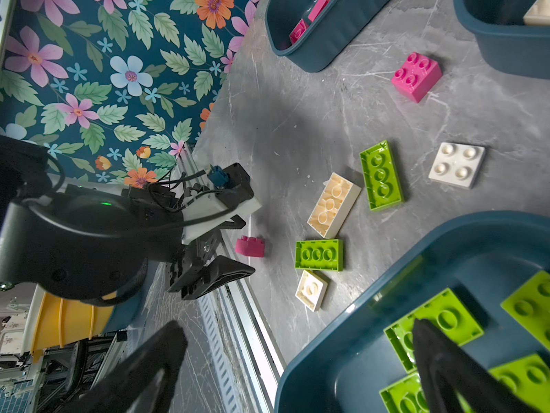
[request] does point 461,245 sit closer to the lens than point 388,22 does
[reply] Yes
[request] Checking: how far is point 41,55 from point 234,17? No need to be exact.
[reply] About 44 centimeters
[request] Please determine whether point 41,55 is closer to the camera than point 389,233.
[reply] No
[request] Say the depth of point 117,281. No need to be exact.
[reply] About 17 centimeters
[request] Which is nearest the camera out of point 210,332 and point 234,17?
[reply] Point 210,332
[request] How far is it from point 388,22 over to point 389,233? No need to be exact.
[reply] About 24 centimeters
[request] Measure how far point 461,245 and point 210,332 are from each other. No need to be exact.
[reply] About 39 centimeters
